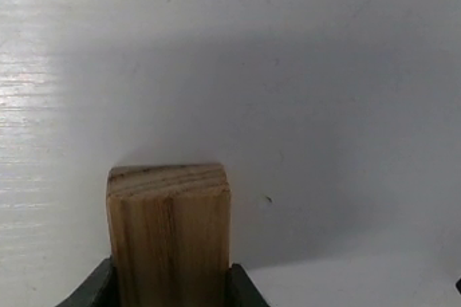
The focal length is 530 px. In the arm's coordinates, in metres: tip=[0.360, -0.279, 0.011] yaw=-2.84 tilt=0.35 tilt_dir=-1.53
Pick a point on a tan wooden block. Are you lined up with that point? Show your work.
Tan wooden block: pixel (168, 258)
Going straight down, the gripper lands at: (174, 268)
Error right in the image ≈ -0.002 m
Error up in the image ≈ 0.013 m
Image right, in the arm's axes = (cos(yaw), sin(yaw)) = (cos(-2.84), sin(-2.84)) = (-0.955, -0.297)
Image up, in the arm's axes = (-sin(yaw), cos(yaw)) = (0.297, -0.955)
Move = error right * image right + error up * image up = -0.002 * (-0.955, -0.297) + 0.013 * (0.297, -0.955) = (0.006, -0.012) m
Target = tip + move = (0.360, -0.279) + (0.006, -0.012) = (0.366, -0.291) m
Length of the move = sqrt(0.006^2 + (-0.012)^2) = 0.013 m
Lined up (within 0.02 m)? 0.013 < 0.02, so yes
